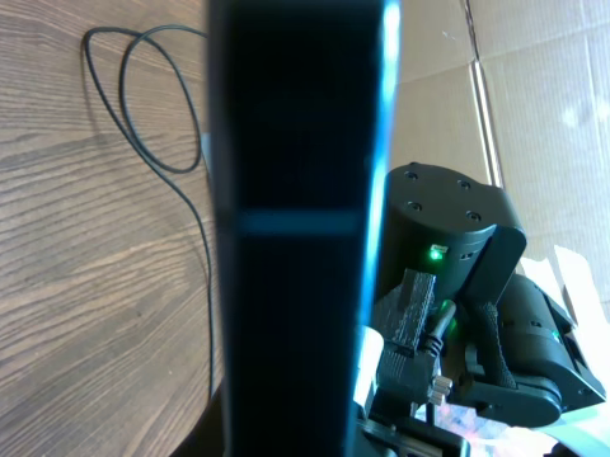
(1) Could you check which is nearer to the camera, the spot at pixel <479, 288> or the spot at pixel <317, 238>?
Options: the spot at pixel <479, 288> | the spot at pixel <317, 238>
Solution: the spot at pixel <317, 238>
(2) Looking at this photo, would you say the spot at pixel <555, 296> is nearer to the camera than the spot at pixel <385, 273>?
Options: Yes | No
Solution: No
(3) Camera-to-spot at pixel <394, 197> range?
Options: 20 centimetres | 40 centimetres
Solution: 20 centimetres
